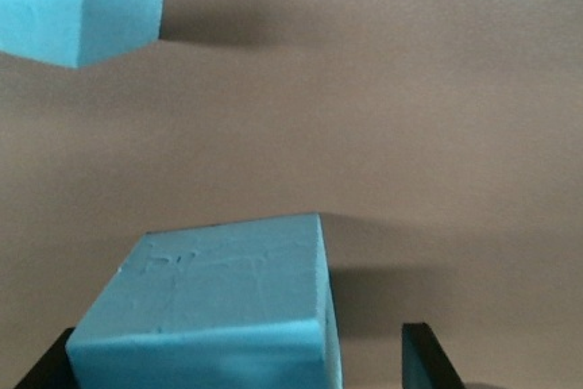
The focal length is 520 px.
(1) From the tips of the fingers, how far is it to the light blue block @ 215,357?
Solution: Around 5.0 cm.
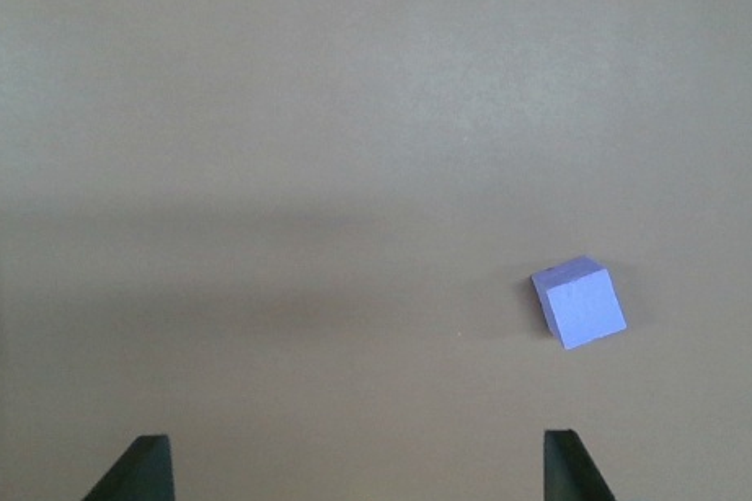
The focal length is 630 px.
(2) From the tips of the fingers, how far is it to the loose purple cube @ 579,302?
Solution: Around 43.2 cm.
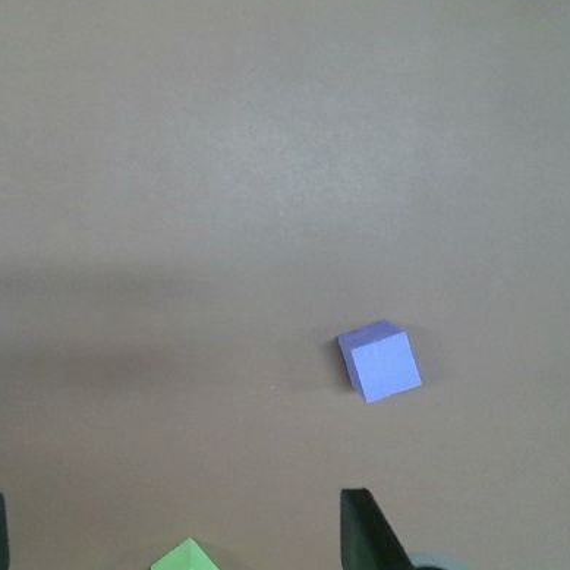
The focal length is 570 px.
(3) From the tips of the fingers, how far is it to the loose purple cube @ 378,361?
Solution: Around 43.8 cm.
